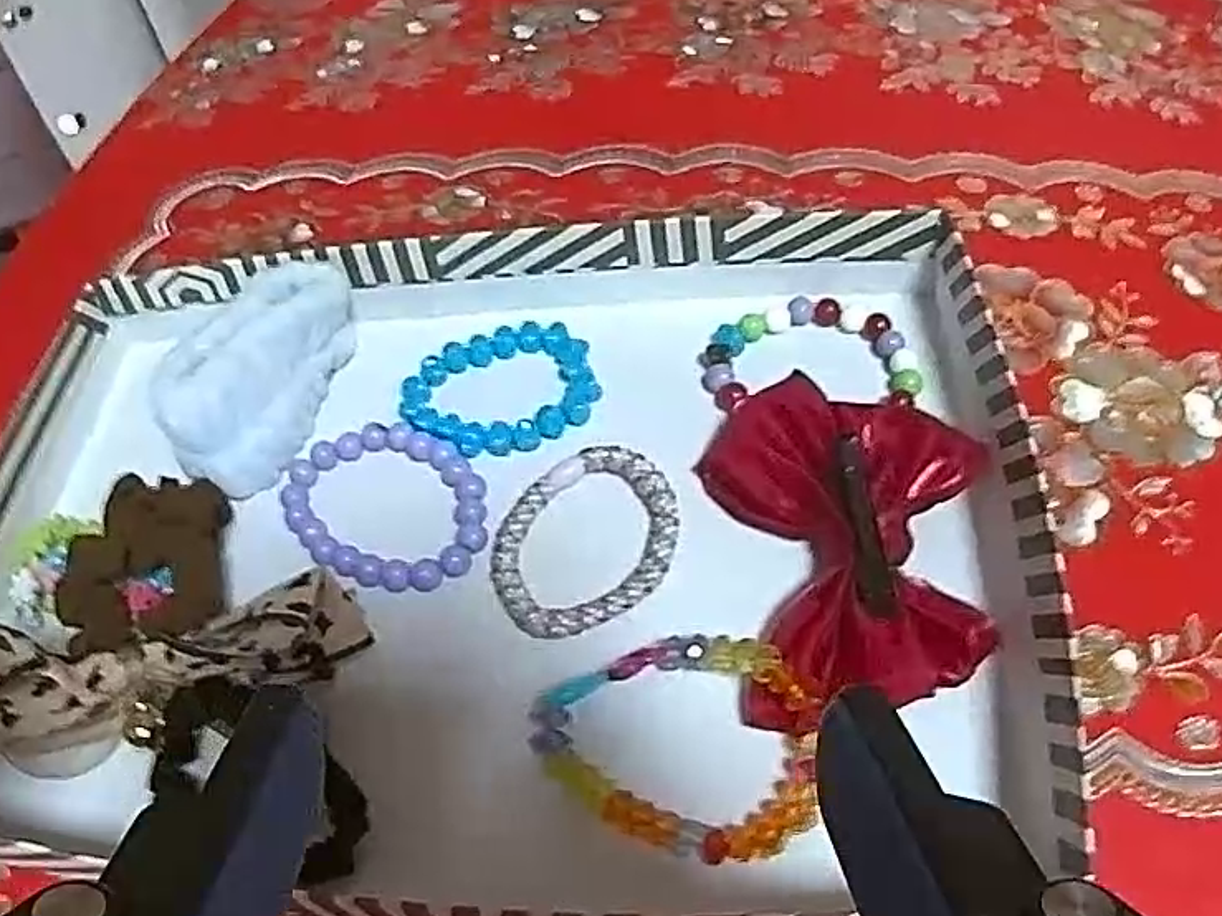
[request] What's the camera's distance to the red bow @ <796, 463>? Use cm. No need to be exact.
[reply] ~28 cm
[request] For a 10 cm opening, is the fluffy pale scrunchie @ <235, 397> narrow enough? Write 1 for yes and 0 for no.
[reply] 1
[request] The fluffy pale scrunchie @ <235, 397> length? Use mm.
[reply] ~86 mm
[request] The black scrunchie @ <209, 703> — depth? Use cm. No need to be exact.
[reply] ~27 cm
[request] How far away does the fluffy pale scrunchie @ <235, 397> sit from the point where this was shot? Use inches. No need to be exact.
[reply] ~12 in
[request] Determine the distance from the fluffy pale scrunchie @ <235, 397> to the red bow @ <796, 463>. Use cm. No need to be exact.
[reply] ~17 cm
